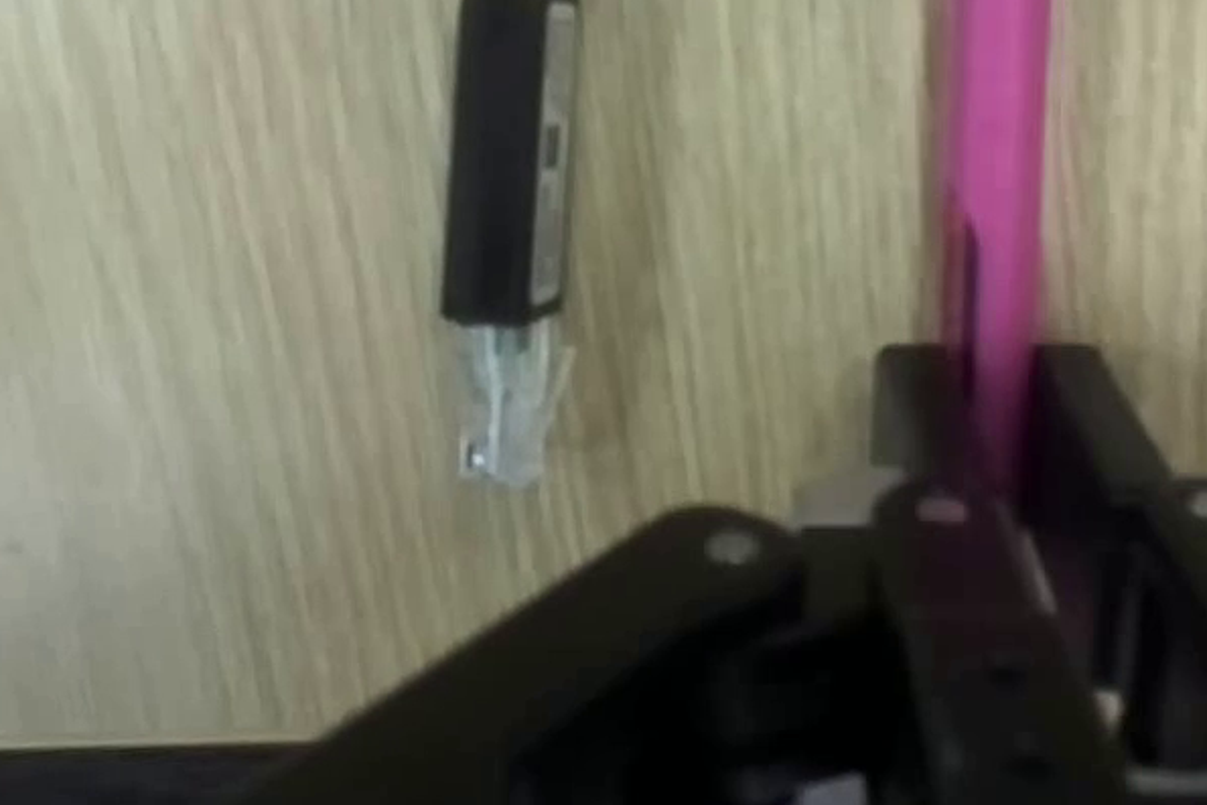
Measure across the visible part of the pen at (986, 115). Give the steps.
Actual size ~ 1.0 cm
Edge pixels: (947, 114), (1045, 117)
Size in pixels = sqrt((1045 - 947)**2 + (117 - 114)**2) = 98 px
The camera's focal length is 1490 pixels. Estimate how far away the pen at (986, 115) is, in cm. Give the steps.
Depth = focal length * actual size / size in pixels = 1490 * 1.0 / 98 = 15.2 cm
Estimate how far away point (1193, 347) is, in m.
0.165
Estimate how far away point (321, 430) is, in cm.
18.6
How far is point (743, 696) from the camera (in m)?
0.118
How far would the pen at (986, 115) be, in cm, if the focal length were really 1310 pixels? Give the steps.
Depth = focal length * actual size / size in pixels = 1310 * 1.0 / 98 = 13.4 cm
